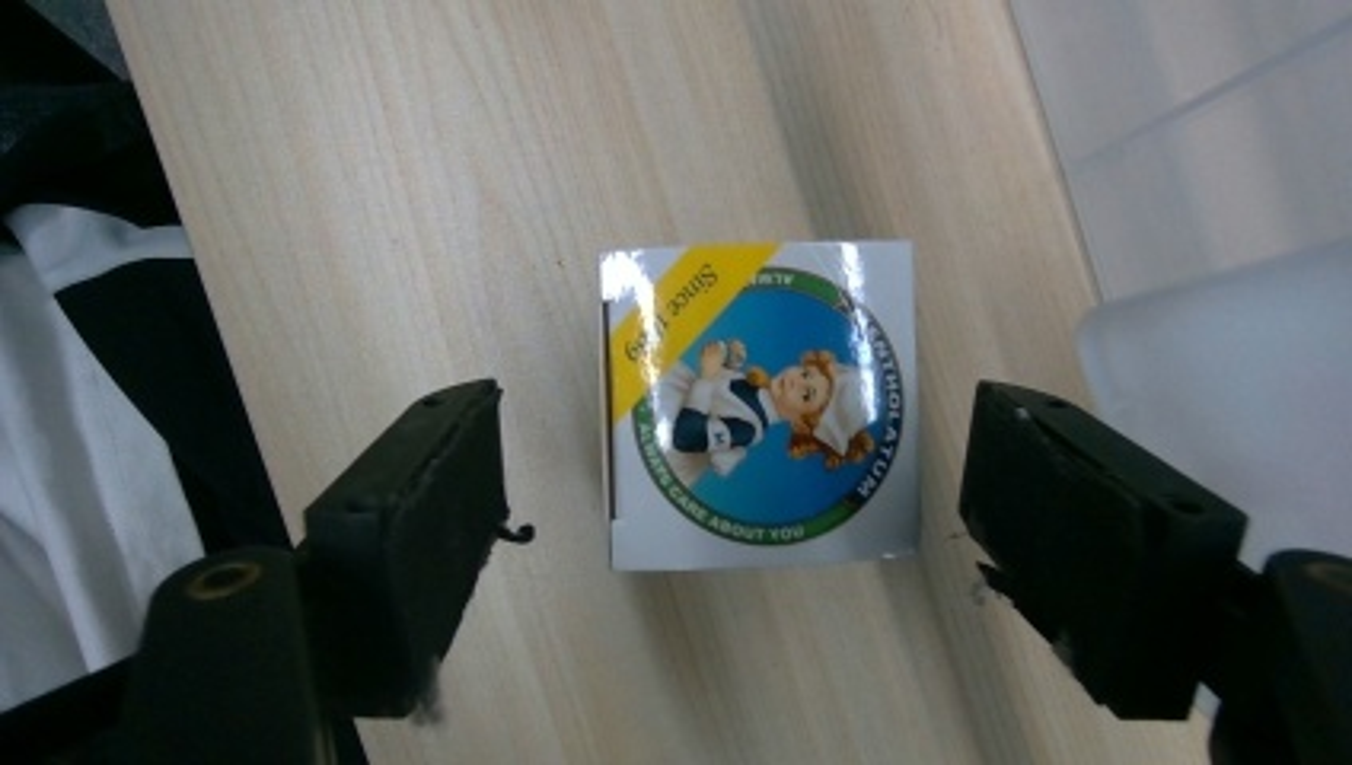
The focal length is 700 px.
[INFO] the small box distance to camera: 113mm
[INFO] the small box est. width: 51mm
